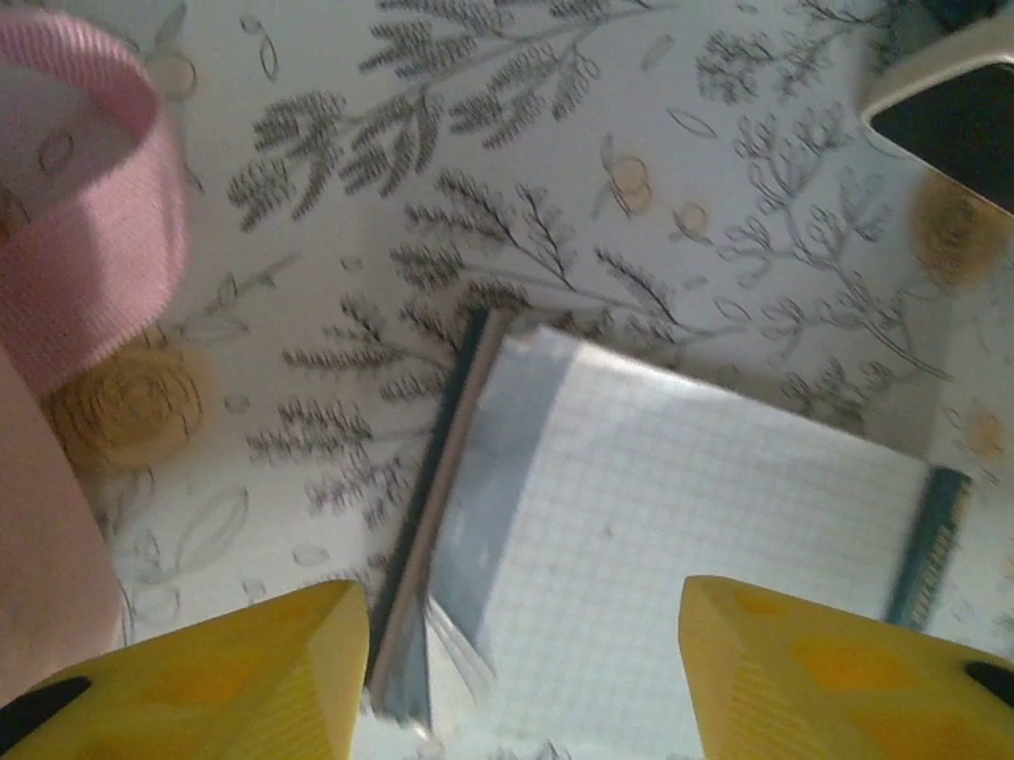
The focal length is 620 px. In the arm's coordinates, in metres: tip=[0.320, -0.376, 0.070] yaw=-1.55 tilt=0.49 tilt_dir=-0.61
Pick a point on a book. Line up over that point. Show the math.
Book: at (593, 475)
Spot straight below the gripper: (467, 531)
Gap right in the picture ≈ 0.030 m
Gap up in the picture ≈ 0.008 m
Picture right, in the arm's axes = (cos(yaw), sin(yaw)) = (cos(-1.55), sin(-1.55)) = (0.021, -1.000)
Picture up, in the arm's axes = (-sin(yaw), cos(yaw)) = (1.000, 0.021)
Move = gap right × picture right + gap up × picture up = 0.030 × (0.021, -1.000) + 0.008 × (1.000, 0.021) = (0.009, -0.030) m
New position = tip + move = (0.320, -0.376) + (0.009, -0.030) = (0.329, -0.406) m
Length of the move = √(0.009² + (-0.030)²) = 0.031 m
Lined up to begin with (within 0.02 m)? 0.031 ≥ 0.02, so no
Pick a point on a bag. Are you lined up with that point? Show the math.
Bag: at (92, 268)
Spot straight below the gripper: (467, 531)
Gap right in the picture ≈ -0.069 m
Gap up in the picture ≈ 0.054 m
Picture right, in the arm's axes = (cos(yaw), sin(yaw)) = (cos(-1.55), sin(-1.55)) = (0.021, -1.000)
Picture up, in the arm's axes = (-sin(yaw), cos(yaw)) = (1.000, 0.021)
Move = gap right × picture right + gap up × picture up = -0.069 × (0.021, -1.000) + 0.054 × (1.000, 0.021) = (0.053, 0.070) m
New position = tip + move = (0.320, -0.376) + (0.053, 0.070) = (0.373, -0.306) m
Length of the move = √(0.053² + 0.070²) = 0.088 m
Lined up (within 0.02 m)? 0.088 ≥ 0.02, so no
